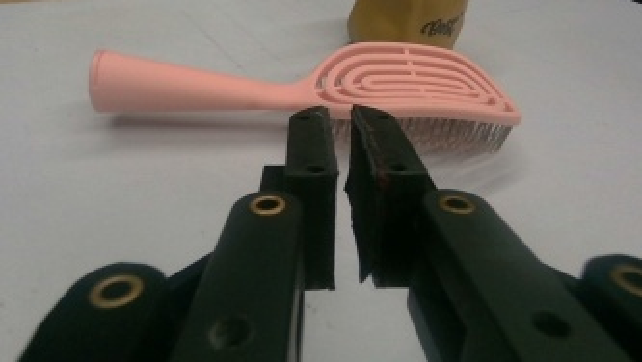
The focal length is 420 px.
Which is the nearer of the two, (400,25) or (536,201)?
(536,201)

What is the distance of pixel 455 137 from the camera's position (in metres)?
0.225

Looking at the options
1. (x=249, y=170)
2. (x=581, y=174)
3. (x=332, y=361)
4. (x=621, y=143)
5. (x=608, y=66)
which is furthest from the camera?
(x=608, y=66)

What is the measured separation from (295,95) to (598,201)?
0.169m

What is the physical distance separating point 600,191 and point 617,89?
14.9 cm

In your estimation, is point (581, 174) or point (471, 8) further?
point (471, 8)

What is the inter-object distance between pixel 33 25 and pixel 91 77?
142 mm

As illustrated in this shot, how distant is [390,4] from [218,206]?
184 millimetres

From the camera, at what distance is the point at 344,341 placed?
0.481 ft

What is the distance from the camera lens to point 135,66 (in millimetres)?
200

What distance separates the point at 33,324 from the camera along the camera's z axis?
0.135 m

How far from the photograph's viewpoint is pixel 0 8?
297 millimetres

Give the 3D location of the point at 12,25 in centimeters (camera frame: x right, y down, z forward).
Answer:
(-21.1, -10.6, 28.0)

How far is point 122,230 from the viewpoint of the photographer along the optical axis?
16.8 cm

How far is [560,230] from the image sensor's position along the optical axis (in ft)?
0.662

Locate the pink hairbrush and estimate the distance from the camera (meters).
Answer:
(313, 87), 0.216 meters

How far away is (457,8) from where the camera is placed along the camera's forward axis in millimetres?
286

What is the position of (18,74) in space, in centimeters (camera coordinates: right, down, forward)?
(-17.7, -6.2, 23.9)
